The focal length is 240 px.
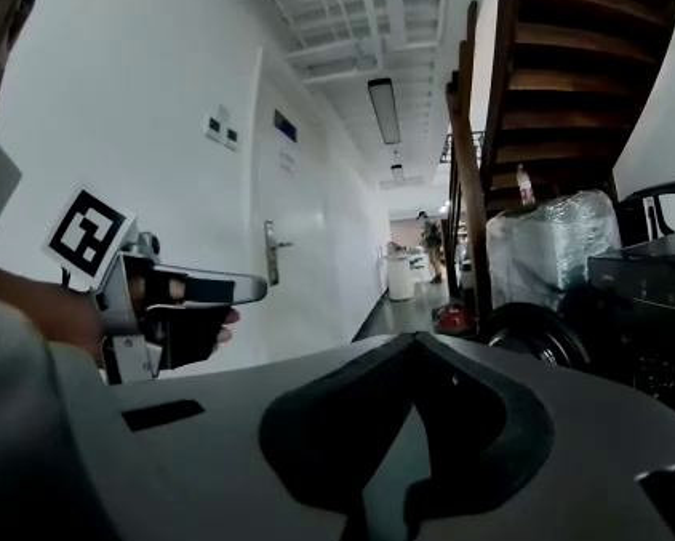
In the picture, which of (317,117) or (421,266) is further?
(421,266)

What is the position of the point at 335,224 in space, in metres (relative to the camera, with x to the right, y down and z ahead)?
(-0.031, -0.424, 2.300)

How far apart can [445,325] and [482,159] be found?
4.107 feet

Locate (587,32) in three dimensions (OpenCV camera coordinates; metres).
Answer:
(1.254, -1.255, 0.418)

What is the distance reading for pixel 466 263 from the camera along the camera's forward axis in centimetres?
202.3

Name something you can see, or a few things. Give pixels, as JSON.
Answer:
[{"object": "wooden staircase", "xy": [581, 2]}]

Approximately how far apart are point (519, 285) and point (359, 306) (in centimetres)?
204.1

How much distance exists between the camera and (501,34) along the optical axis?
25.37 inches

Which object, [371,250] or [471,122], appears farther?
[371,250]

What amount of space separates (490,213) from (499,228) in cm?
80.4

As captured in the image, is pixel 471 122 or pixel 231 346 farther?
pixel 471 122

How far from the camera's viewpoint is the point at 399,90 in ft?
6.539

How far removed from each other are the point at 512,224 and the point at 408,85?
1927 mm

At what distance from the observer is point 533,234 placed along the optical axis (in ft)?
2.589

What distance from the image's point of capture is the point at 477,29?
87.0 cm

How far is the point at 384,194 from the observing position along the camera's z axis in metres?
4.522

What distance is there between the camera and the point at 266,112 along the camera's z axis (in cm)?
122.8

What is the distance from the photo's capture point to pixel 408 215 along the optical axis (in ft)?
14.486
